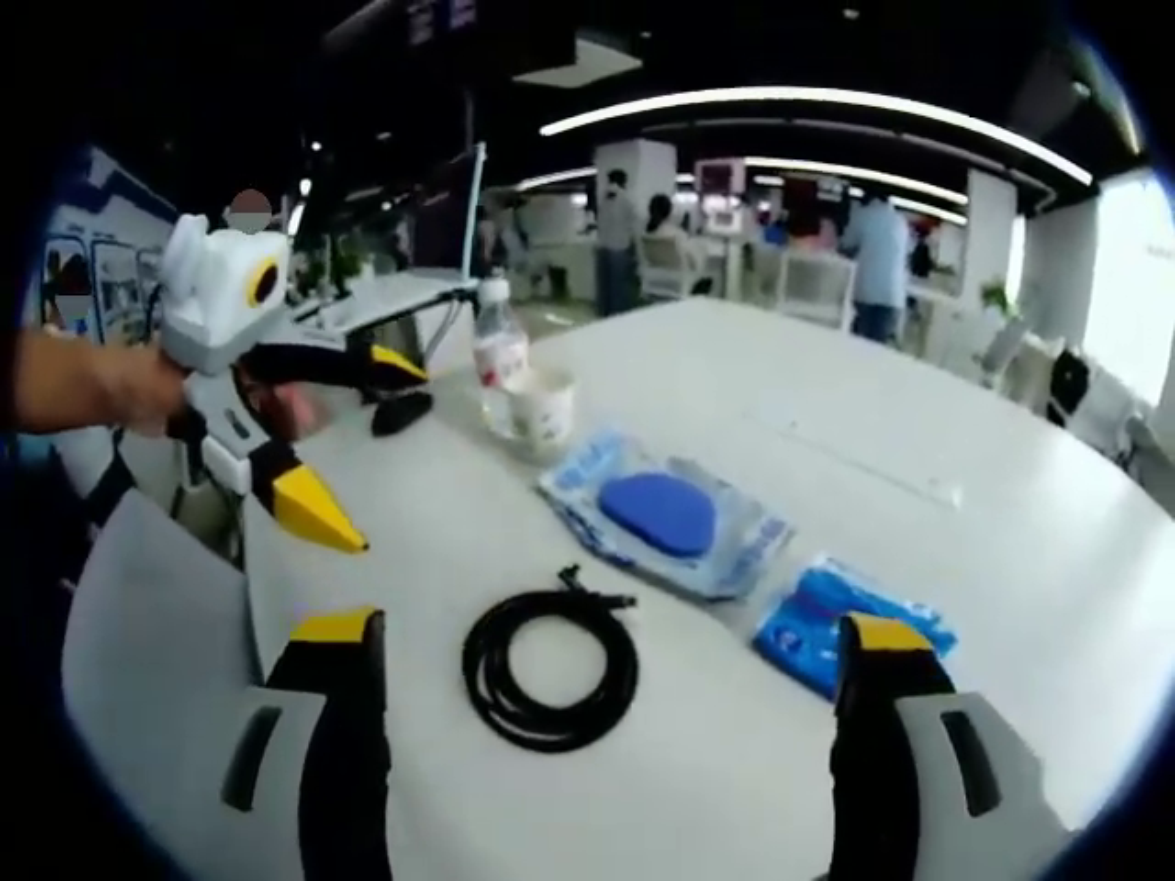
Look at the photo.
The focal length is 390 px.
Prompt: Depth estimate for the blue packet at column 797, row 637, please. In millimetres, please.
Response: Approx. 208 millimetres

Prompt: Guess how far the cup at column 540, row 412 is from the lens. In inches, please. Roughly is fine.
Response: Approx. 14 inches

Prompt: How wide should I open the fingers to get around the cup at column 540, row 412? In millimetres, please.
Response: Approx. 64 millimetres

